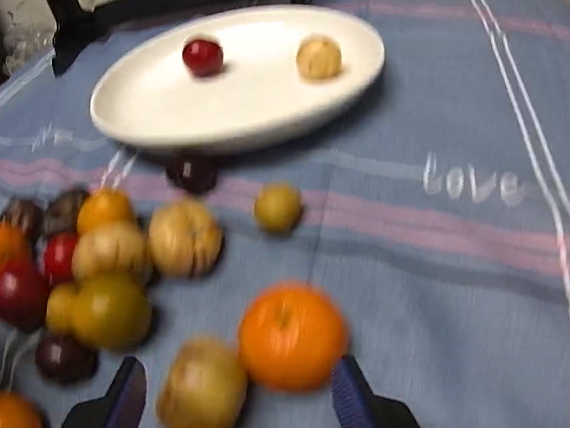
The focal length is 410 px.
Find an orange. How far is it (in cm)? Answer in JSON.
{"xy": [291, 333], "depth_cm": 15.4}
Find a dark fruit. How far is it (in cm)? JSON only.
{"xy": [64, 360], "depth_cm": 18.6}
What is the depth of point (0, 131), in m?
0.412
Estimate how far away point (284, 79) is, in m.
0.325
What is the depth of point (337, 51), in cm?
29.2
